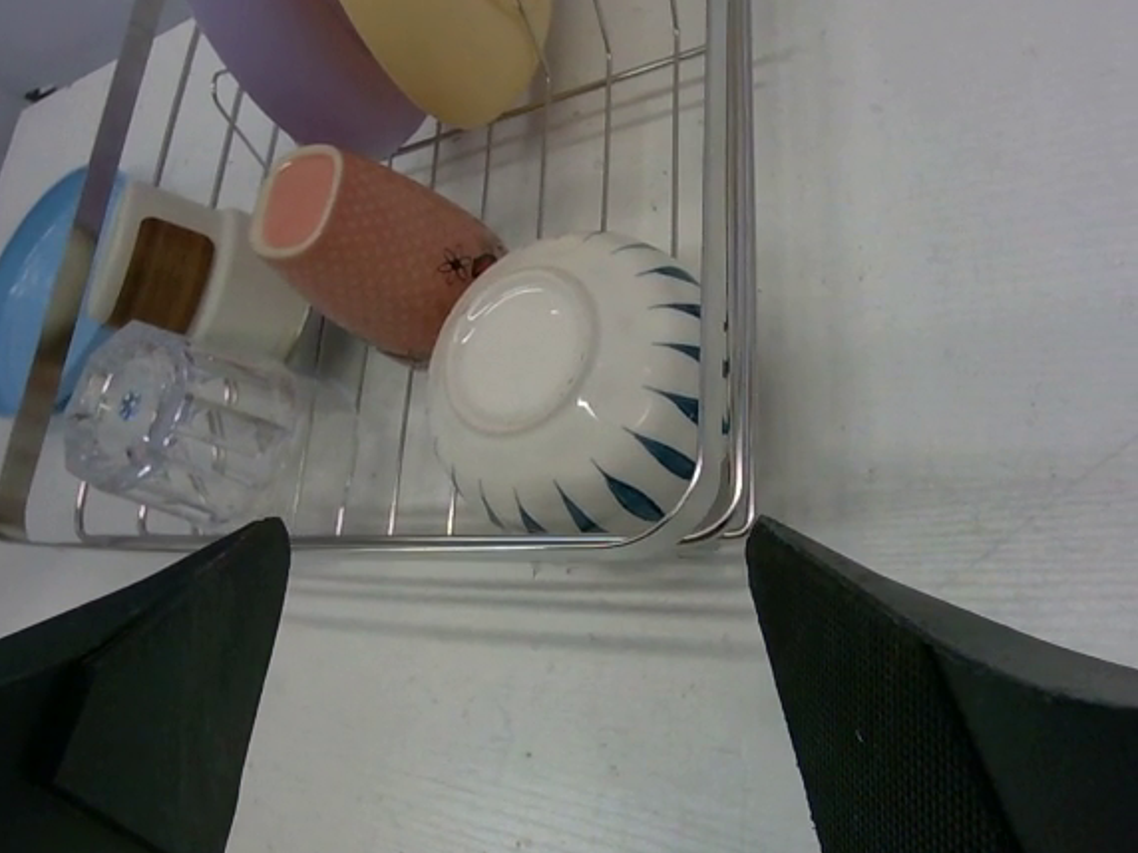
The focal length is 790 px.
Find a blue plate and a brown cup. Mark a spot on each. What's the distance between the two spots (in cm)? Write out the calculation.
Blue plate: at (14, 299), depth ≈ 61.7 cm
Brown cup: at (377, 249), depth ≈ 26.5 cm
Gap in the image plane ≈ 35.6 cm
Depth gap = 61.7 − 26.5 = 35.2 cm
Total distance = √(gap in the image plane² + depth gap²) = √(35.6² + 35.2²) = 50.1 cm
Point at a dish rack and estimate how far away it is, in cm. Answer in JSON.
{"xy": [637, 140], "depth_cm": 34.2}
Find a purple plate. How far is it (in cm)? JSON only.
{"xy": [271, 16], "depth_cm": 27.0}
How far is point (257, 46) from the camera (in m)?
0.276
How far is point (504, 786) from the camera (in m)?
0.287
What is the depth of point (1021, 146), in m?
0.256
